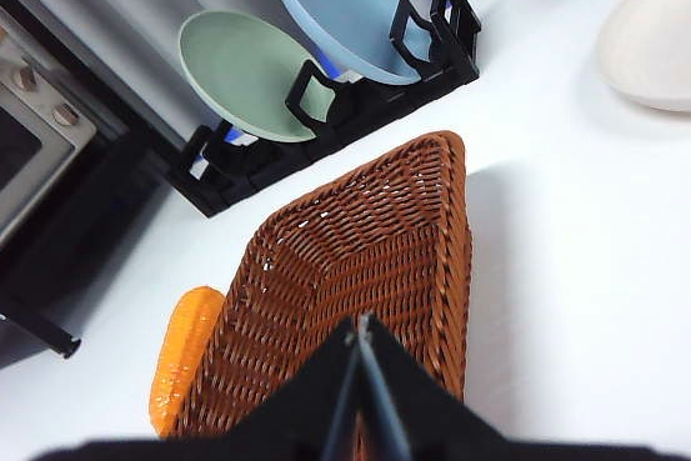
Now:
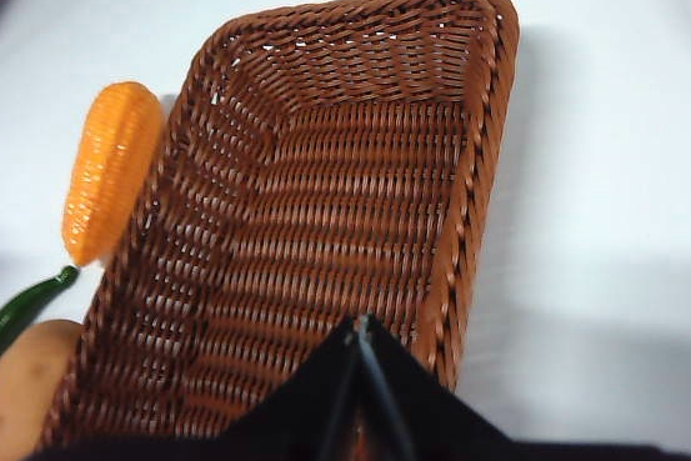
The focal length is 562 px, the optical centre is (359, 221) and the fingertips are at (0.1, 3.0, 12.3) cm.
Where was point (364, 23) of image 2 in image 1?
[364, 182]
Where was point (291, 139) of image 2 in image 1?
[327, 286]
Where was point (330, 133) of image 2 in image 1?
[356, 271]
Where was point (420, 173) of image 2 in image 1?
[420, 273]
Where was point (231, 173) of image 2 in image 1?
[282, 317]
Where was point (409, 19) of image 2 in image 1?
[393, 169]
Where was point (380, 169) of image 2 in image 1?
[396, 278]
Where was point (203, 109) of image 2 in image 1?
[256, 274]
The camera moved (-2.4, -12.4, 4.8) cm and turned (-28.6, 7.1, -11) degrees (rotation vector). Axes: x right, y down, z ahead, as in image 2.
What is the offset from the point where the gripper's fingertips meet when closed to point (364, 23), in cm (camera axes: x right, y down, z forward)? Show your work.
In image 1: (364, 182)
Lens distortion: small
With the camera's turn undone = (364, 182) rotated by (28.6, -7.1, 11) degrees = (327, -143)
Shift in y = -143 − 23 = -166 px
Pixels from centre = -143 − 221 = -364 px
Depth = (focal length × move down − pixels from centre × move ahead) / shift = (562 × (-12.4) − (-364) × 4.8) / (-166) = (-6968.8 − (-1747.2)) / (-166) = -5221.6 / (-166) = 31.5 cm
Right of the camera = (x − centre x) × depth / focal length = (364 − 359) × 31.5 / 562 = 0.3 cm
Down from the camera = (y − centre y) × depth / focal length = (23 − 221) × 31.5 / 562 = -11.1 cm
From the fingertips = (right, down, depth) − fingertips = (0.3, -11.1, 31.5) − (0.1, 3.0, 12.3) = (0.2, -14.1, 19.2) cm
If I closed now, would that point be between the fingertips? no
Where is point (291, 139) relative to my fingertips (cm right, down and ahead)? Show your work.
In image 1: (327, 286)
Lens distortion: small
With the camera's turn undone = (327, 286) rotated by (28.6, -7.1, 11) degrees = (266, -22)
Shift in y = -22 − 139 = -161 px
Pixels from centre = -22 − 221 = -243 px
Depth = (focal length × move down − pixels from centre × move ahead) / shift = (562 × (-12.4) − (-243) × 4.8) / (-161) = (-6968.8 − (-1166.4)) / (-161) = -5802.4 / (-161) = 36.0 cm
Right of the camera = (x − centre x) × depth / focal length = (291 − 359) × 36.0 / 562 = -4.4 cm
Down from the camera = (y − centre y) × depth / focal length = (139 − 221) × 36.0 / 562 = -5.3 cm
From the fingertips = (right, down, depth) − fingertips = (-4.4, -5.3, 36.0) − (0.1, 3.0, 12.3) = (-4.5, -8.3, 23.7) cm
If I closed now, would that point be between the fingertips? no
